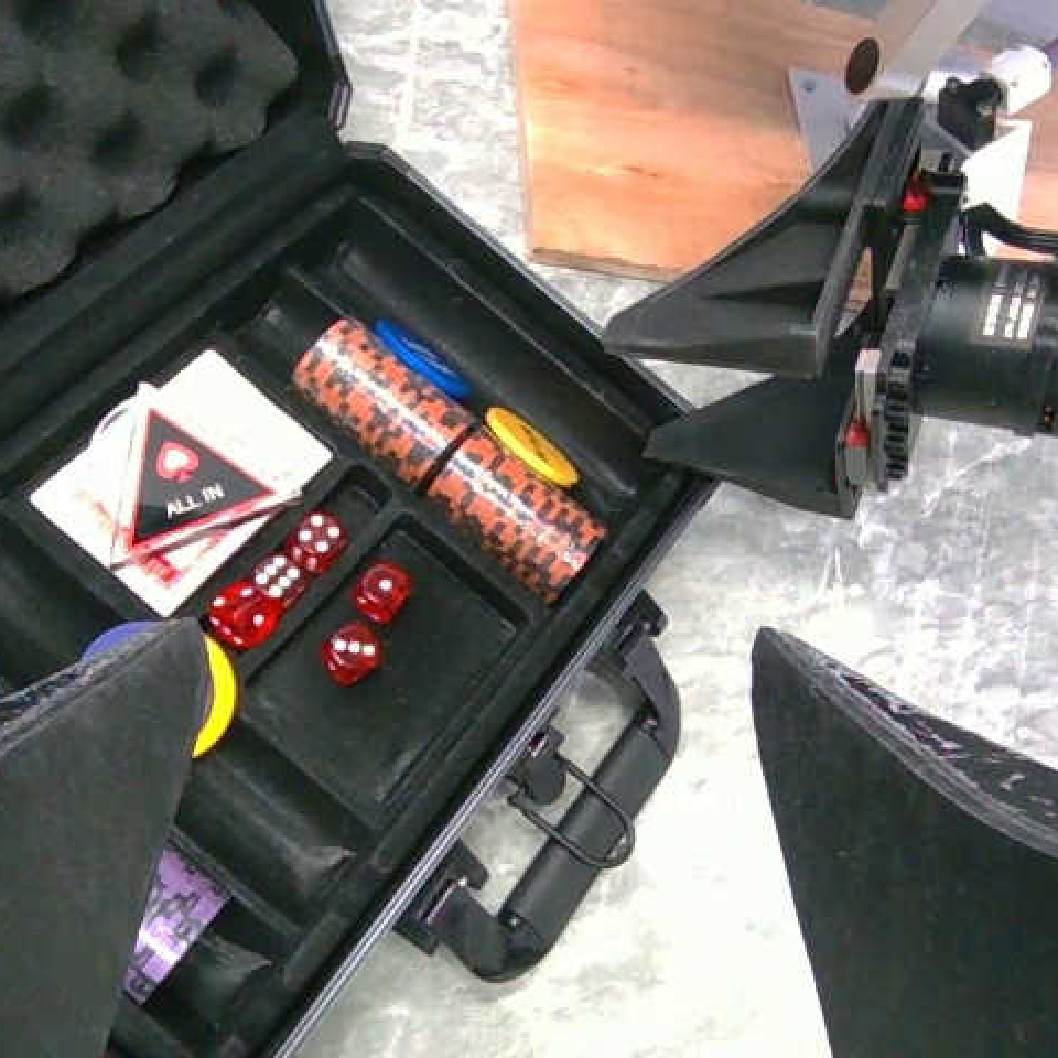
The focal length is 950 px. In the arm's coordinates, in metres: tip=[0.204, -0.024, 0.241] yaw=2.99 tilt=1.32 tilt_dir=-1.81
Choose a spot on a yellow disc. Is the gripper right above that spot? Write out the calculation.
Yellow disc: at (519, 435)
Where the gripper would land: (307, 815)
Offset right in the picture ≈ 0.070 m
Offset up in the picture ≈ 0.154 m
Picture right, in the arm's axes = (cos(yaw), sin(yaw)) = (cos(2.99), sin(2.99)) = (-0.989, 0.151)
Picture up, in the arm's axes = (-sin(yaw), cos(yaw)) = (-0.151, -0.989)
Move = offset right × picture right + offset up × picture up = 0.070 × (-0.989, 0.151) + 0.154 × (-0.151, -0.989) = (-0.092, -0.142) m
New position = tip + move = (0.204, -0.024) + (-0.092, -0.142) = (0.112, -0.166) m
Length of the move = √((-0.092)² + (-0.142)²) = 0.169 m
Lined up (within 0.02 m)? 0.169 ≥ 0.02, so no
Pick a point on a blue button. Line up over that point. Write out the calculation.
Blue button: at (422, 358)
Where the gripper would land: (307, 815)
Offset right in the picture ≈ 0.029 m
Offset up in the picture ≈ 0.192 m
Picture right, in the arm's axes = (cos(yaw), sin(yaw)) = (cos(2.99), sin(2.99)) = (-0.989, 0.151)
Picture up, in the arm's axes = (-sin(yaw), cos(yaw)) = (-0.151, -0.989)
Move = offset right × picture right + offset up × picture up = 0.029 × (-0.989, 0.151) + 0.192 × (-0.151, -0.989) = (-0.058, -0.186) m
New position = tip + move = (0.204, -0.024) + (-0.058, -0.186) = (0.146, -0.210) m
Length of the move = √((-0.058)² + (-0.186)²) = 0.195 m
Lined up before moving (within 0.02 m)? 0.195 ≥ 0.02, so no
